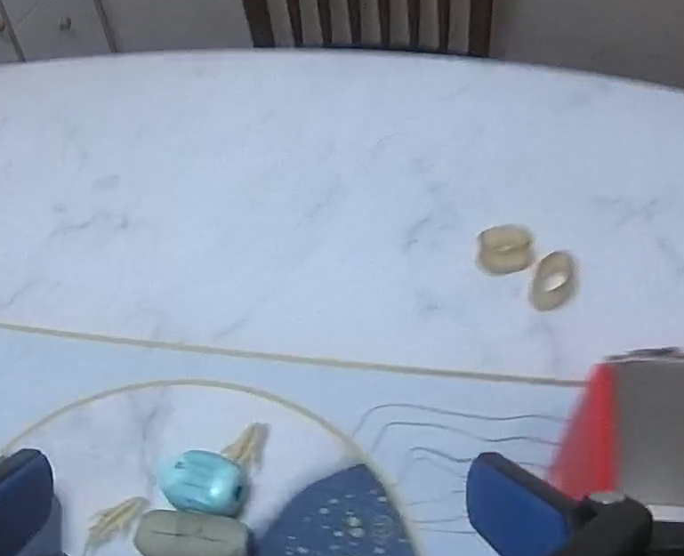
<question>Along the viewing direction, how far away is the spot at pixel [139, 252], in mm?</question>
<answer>406 mm</answer>
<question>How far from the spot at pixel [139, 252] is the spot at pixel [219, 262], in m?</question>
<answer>0.056 m</answer>
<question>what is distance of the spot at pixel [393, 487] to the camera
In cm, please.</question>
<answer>29.7 cm</answer>
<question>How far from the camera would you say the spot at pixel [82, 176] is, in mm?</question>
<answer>464 mm</answer>
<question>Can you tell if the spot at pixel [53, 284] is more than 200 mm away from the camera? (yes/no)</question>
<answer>yes</answer>
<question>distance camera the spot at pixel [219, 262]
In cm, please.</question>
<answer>39.5 cm</answer>
